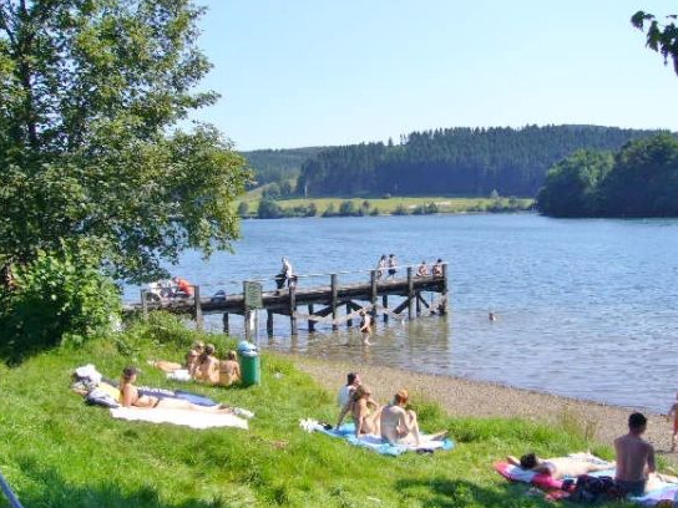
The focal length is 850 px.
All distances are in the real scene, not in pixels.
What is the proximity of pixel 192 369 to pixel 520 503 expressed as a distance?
833 centimetres

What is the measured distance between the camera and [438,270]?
42813mm

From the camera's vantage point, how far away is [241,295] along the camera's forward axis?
33.7 m

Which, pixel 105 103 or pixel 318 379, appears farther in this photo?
pixel 318 379

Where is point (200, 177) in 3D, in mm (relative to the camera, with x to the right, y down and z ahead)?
(-3082, -1700, 18914)

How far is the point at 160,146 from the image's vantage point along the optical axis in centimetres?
1844

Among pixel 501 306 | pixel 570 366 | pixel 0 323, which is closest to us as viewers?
pixel 0 323

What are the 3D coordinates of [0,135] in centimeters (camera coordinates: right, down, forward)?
(-661, -233, 1669)

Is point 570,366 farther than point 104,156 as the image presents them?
Yes

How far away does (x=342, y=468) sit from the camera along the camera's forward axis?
10750 mm

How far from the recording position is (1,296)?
1633 centimetres

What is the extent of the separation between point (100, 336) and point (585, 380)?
15539 millimetres

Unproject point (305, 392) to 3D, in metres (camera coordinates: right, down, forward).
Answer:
(-0.68, 2.86, 17.51)

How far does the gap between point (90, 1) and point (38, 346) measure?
713 cm

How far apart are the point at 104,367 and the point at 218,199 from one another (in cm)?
539

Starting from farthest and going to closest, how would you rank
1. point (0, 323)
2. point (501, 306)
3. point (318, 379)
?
point (501, 306) → point (318, 379) → point (0, 323)

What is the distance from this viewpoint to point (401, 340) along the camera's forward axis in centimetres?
3501

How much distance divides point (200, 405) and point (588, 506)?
5.95m

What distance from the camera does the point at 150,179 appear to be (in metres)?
18.0

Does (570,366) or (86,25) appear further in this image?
(570,366)

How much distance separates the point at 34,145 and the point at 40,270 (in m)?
3.48

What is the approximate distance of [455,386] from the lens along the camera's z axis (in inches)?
953

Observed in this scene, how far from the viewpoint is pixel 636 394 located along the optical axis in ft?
78.0
